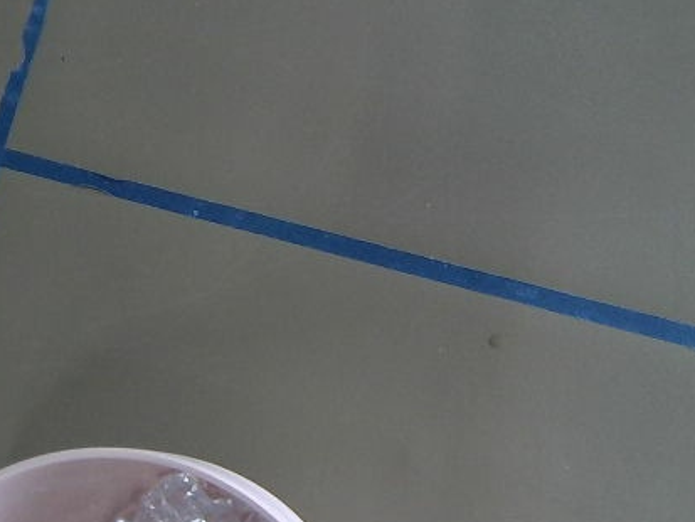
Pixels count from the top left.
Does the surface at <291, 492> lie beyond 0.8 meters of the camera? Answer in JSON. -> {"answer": false}
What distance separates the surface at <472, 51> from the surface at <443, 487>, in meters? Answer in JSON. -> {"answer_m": 0.211}
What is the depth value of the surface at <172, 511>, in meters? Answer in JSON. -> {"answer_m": 0.341}
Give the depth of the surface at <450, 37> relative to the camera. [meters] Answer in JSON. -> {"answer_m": 0.381}
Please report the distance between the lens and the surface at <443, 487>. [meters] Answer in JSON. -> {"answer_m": 0.365}
